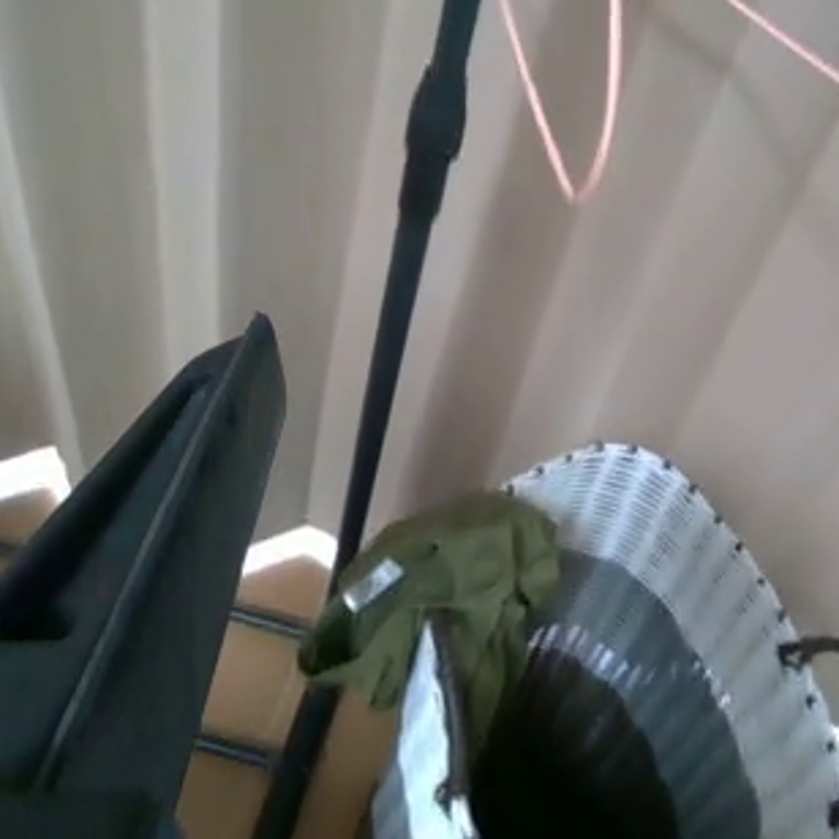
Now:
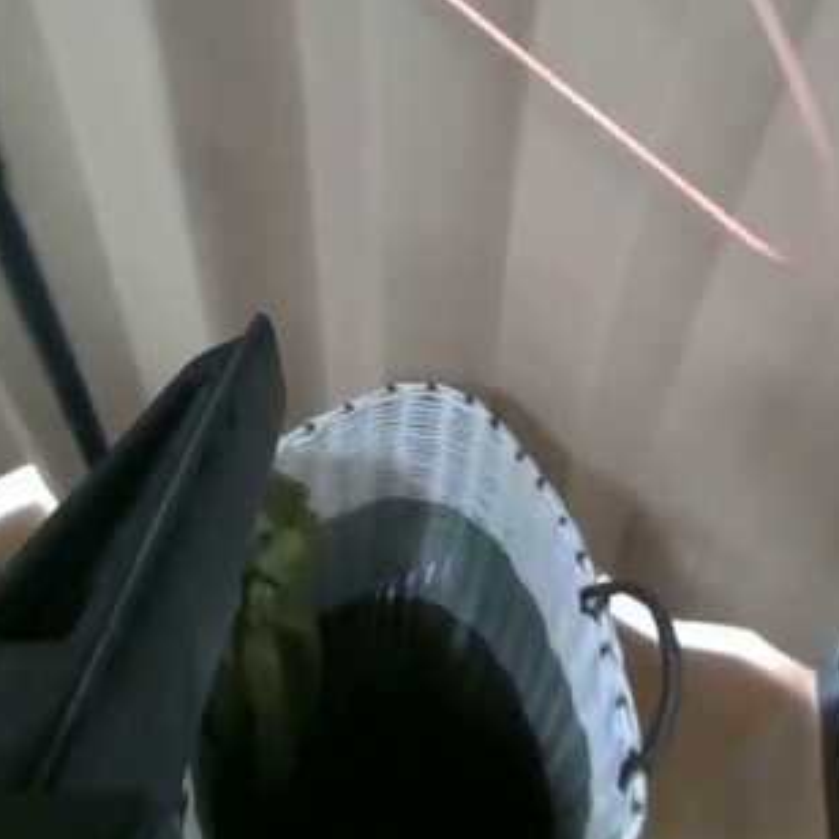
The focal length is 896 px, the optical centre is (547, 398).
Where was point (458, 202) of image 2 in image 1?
[704, 291]
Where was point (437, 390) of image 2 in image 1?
[637, 454]
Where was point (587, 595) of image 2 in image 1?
[788, 650]
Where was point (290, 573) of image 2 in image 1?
[539, 595]
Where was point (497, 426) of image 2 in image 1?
[693, 491]
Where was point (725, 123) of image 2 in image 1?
out of view
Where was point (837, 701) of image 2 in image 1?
out of view
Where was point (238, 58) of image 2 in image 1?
[566, 144]
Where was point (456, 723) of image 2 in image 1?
[576, 778]
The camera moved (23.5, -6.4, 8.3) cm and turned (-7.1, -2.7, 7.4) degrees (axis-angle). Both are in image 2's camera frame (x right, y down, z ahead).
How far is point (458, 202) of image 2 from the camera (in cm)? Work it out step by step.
In image 1: (704, 291)
Lens distortion: small
With the camera's turn undone = (704, 291) rotated by (7.1, 2.7, -7.4) degrees = (729, 152)
Shift in x = 729 - 458 = 271 px
Pixels from centre = 729 - 547 = 182 px
Depth = (focal length * move right - pixels from centre * move ahead) / shift = (896 * 23.5 - 182 * 8.3) / 271 = (21056 - 1510.6) / 271 = 19545.4 / 271 = 72.1 cm
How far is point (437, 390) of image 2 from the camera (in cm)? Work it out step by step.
In image 1: (637, 454)
Lens distortion: small
With the camera's turn undone = (637, 454) rotated by (7.1, 2.7, -7.4) degrees = (679, 328)
Shift in x = 679 - 437 = 242 px
Pixels from centre = 679 - 547 = 132 px
Depth = (focal length * move right - pixels from centre * move ahead) / shift = (896 * 23.5 - 132 * 8.3) / 242 = (21056 - 1095.6) / 242 = 19960.4 / 242 = 82.5 cm
